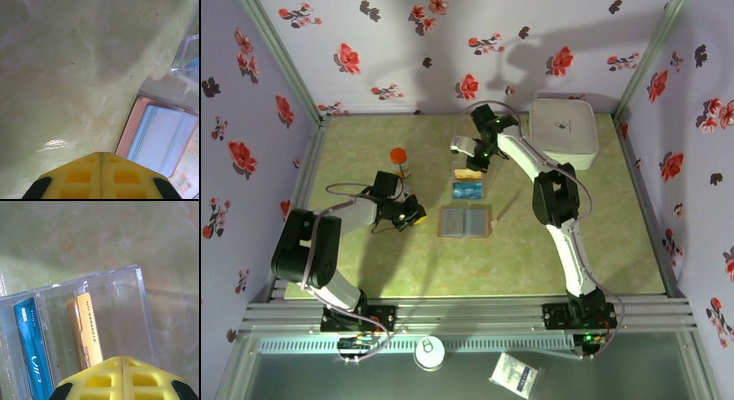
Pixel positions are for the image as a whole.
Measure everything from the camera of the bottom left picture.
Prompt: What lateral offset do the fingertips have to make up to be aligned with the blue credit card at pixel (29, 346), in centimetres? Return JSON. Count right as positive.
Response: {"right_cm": -7.4}

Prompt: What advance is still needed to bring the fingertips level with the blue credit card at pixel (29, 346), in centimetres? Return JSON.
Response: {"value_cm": 3.3}

